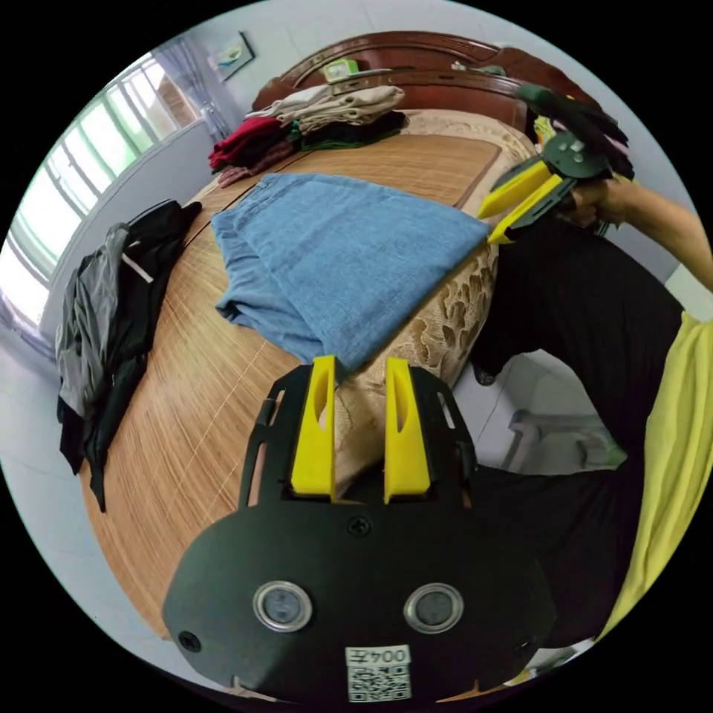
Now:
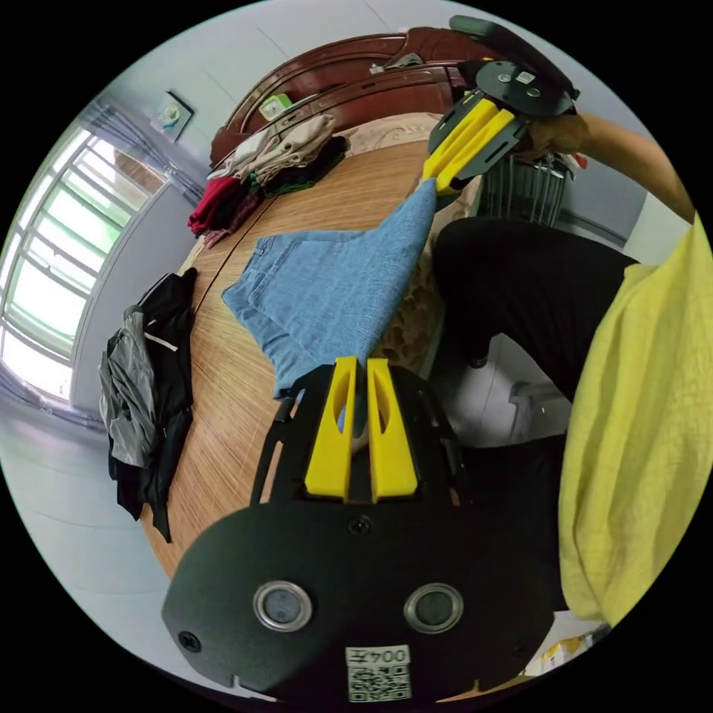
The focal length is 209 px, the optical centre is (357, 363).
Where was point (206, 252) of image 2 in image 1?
[218, 190]
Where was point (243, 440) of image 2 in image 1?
[203, 413]
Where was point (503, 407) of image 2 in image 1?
[502, 432]
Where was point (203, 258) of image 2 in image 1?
[213, 196]
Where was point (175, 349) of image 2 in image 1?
[150, 281]
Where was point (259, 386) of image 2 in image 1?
[243, 341]
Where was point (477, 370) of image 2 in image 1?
[483, 387]
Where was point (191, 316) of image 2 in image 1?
[180, 249]
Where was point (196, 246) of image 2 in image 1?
[210, 185]
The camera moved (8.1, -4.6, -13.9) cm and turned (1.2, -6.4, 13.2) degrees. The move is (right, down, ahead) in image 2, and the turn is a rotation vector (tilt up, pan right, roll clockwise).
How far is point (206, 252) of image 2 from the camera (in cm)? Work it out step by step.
Match in image 1: (218, 190)
Lens distortion: too large to triangulate
Depth by eye ≈ 108.1 cm
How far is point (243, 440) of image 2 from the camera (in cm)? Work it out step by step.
Match in image 1: (203, 413)
Lens distortion: too large to triangulate
Depth by eye ≈ 43.7 cm
